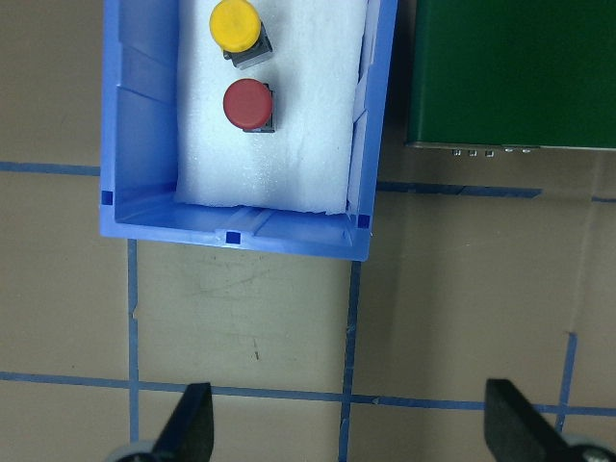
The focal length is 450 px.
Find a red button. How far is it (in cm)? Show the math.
Pixel: (246, 103)
Opposite edges: (248, 79), (248, 129)
Size in pixels = 129 - 79 = 50 px
Physical size ≈ 3.7 cm
Depth = focal length * physical size / size in pixels = 450 * 3.7 / 50 = 33.3 cm
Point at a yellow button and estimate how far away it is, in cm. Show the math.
Pixel: (234, 19)
Opposite edges: (210, 26), (260, 26)
Size in pixels = 260 - 210 = 50 px
Physical size ≈ 3.7 cm
Depth = focal length * physical size / size in pixels = 450 * 3.7 / 50 = 33.3 cm
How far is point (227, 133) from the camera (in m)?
0.42
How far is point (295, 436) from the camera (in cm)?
50.7
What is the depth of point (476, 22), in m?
0.36
